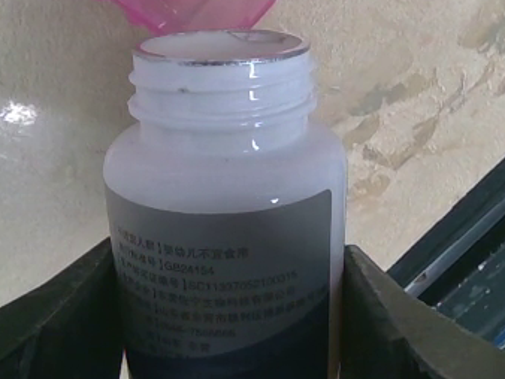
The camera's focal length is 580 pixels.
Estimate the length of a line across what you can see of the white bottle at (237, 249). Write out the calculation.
Actual span ≈ 4.6 cm
Edge pixels: (114, 249), (342, 249)
Span in the image = 342 - 114 = 228 px
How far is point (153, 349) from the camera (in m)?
0.116
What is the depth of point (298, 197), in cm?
10.5
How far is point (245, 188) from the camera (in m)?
0.101
